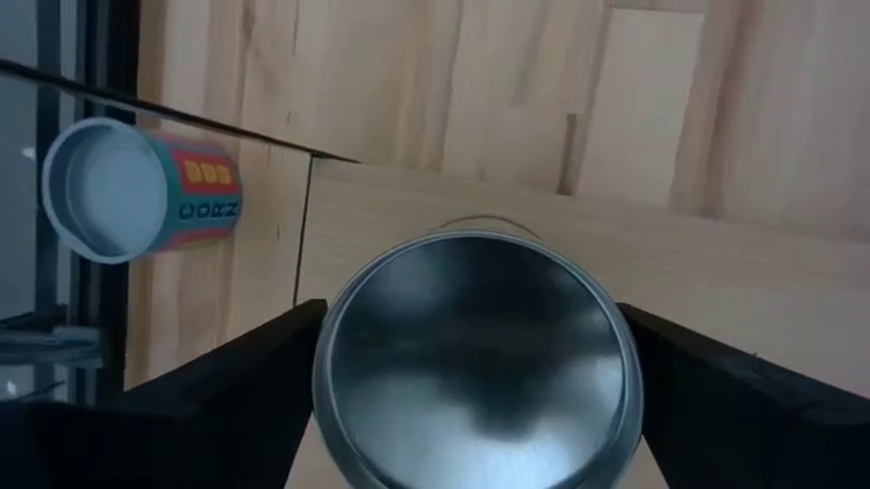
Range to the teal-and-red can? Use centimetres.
19.8 cm
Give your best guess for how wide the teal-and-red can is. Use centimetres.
5.9 cm
